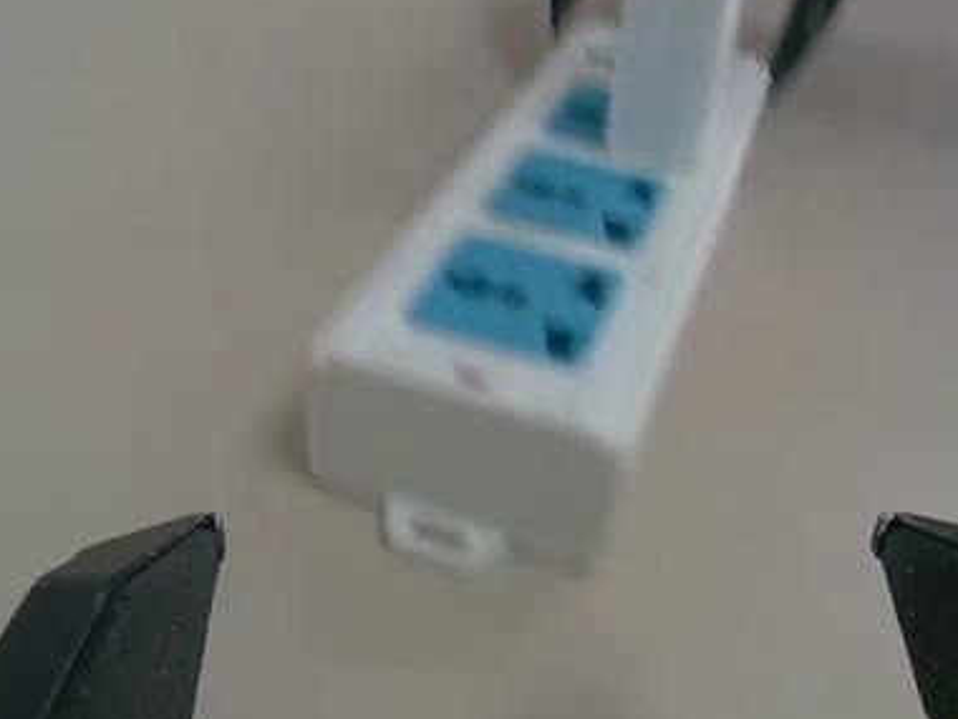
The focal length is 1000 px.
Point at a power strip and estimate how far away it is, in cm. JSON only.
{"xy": [485, 384], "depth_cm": 17.2}
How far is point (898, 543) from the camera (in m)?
0.099
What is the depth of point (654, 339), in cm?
18.6
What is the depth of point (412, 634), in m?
0.174
